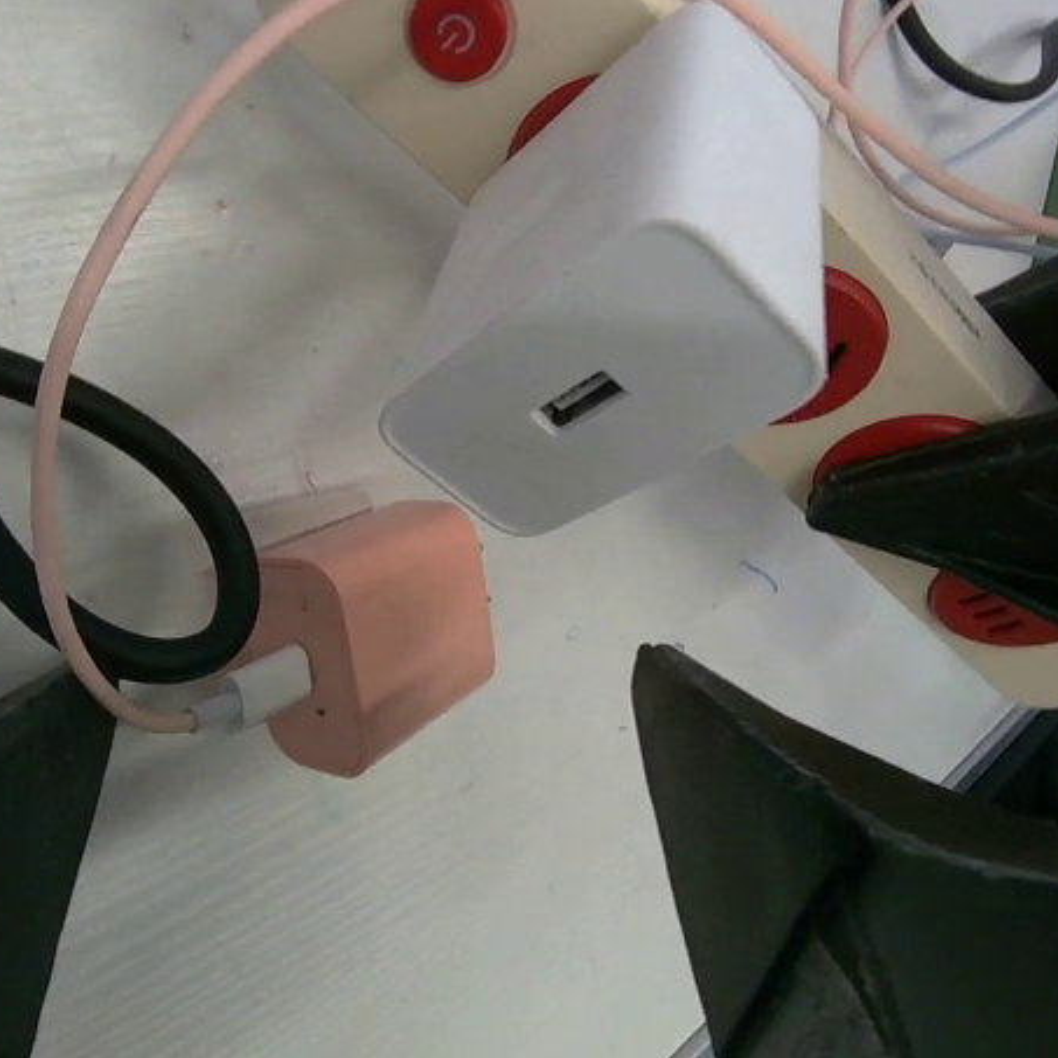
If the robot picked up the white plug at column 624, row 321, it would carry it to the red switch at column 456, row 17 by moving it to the left in the frame.
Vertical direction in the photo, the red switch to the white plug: down.
